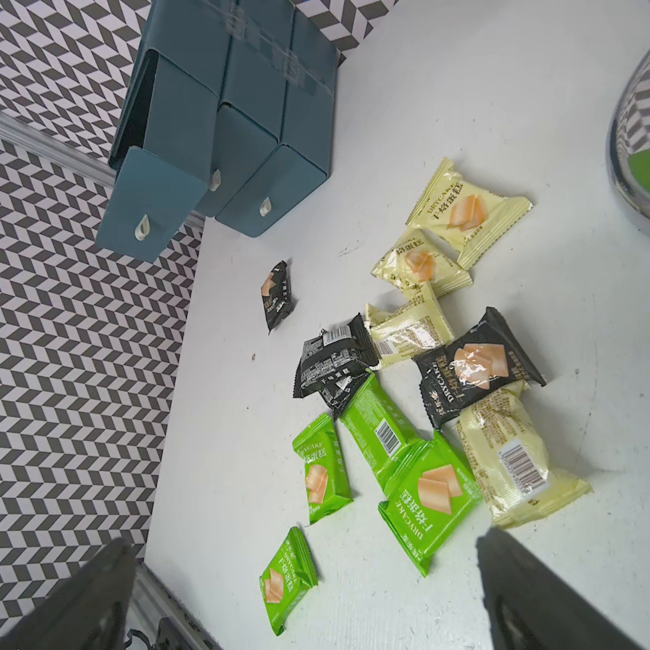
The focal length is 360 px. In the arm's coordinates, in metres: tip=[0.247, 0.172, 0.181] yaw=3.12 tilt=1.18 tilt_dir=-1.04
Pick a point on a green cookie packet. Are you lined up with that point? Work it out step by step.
Green cookie packet: pixel (316, 445)
Going straight down, the gripper lands at: (555, 538)
Error right in the image ≈ -0.174 m
Error up in the image ≈ 0.067 m
Image right, in the arm's axes = (cos(yaw), sin(yaw)) = (cos(3.12), sin(3.12)) = (-1.000, 0.022)
Image up, in the arm's axes = (-sin(yaw), cos(yaw)) = (-0.022, -1.000)
Move = error right × image right + error up × image up = -0.174 × (-1.000, 0.022) + 0.067 × (-0.022, -1.000) = (0.173, -0.071) m
Goal = tip + move = (0.247, 0.172) + (0.173, -0.071) = (0.420, 0.101) m
Length of the move = √(0.173² + (-0.071)²) = 0.187 m
Lined up (within 0.02 m)? 0.187 ≥ 0.02, so no
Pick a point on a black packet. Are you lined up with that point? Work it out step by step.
Black packet: pixel (482, 362)
Going straight down, the gripper lands at: (555, 538)
Error right in the image ≈ -0.006 m
Error up in the image ≈ 0.089 m
Image right, in the arm's axes = (cos(yaw), sin(yaw)) = (cos(3.12), sin(3.12)) = (-1.000, 0.022)
Image up, in the arm's axes = (-sin(yaw), cos(yaw)) = (-0.022, -1.000)
Move = error right × image right + error up × image up = -0.006 × (-1.000, 0.022) + 0.089 × (-0.022, -1.000) = (0.004, -0.089) m
Goal = tip + move = (0.247, 0.172) + (0.004, -0.089) = (0.251, 0.083) m
Length of the move = √(0.004² + (-0.089)²) = 0.089 m
Lined up (within 0.02 m)? 0.089 ≥ 0.02, so no
